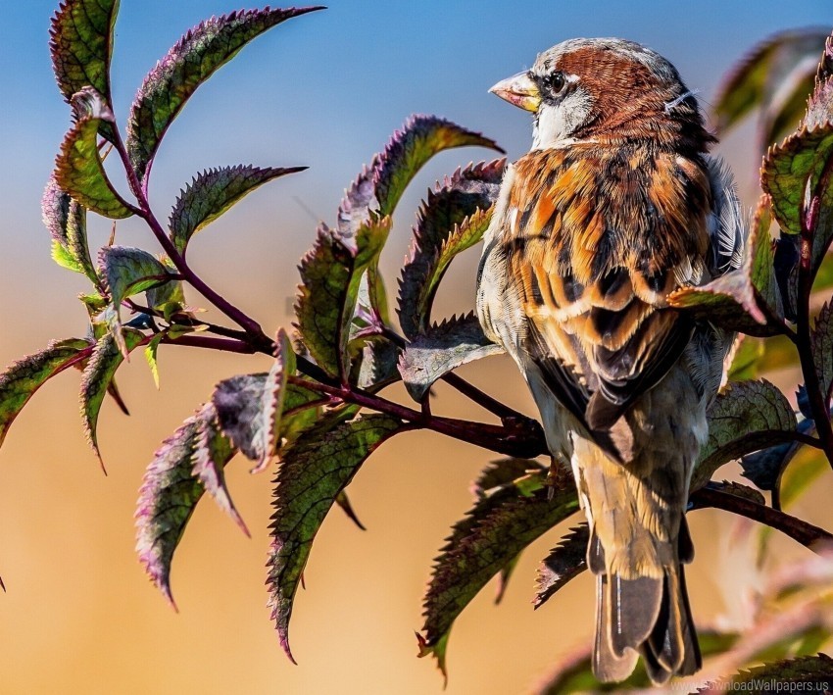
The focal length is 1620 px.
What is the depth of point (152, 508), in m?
0.294
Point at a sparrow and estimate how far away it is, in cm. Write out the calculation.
Location: (614, 318)
Endpoints: (595, 38), (654, 680)
Span in the image = sqrt((654 - 595)**2 + (680 - 38)**2) = 645 px
Actual span ~ 14.9 cm
Distance from the camera = focal length * actual span / span in the image = 1620 * 14.9 / 645 = 37.4 cm
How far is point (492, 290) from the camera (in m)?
0.391
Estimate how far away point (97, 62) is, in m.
0.309
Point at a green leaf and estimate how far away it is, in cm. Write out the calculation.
Location: (313, 498)
Endpoints: (281, 645), (358, 418)
Span in the image = sqrt((358 - 281)**2 + (645 - 418)**2) = 240 px
Actual span ~ 4.6 cm
Distance from the camera = focal length * actual span / span in the image = 1620 * 4.6 / 240 = 31.0 cm
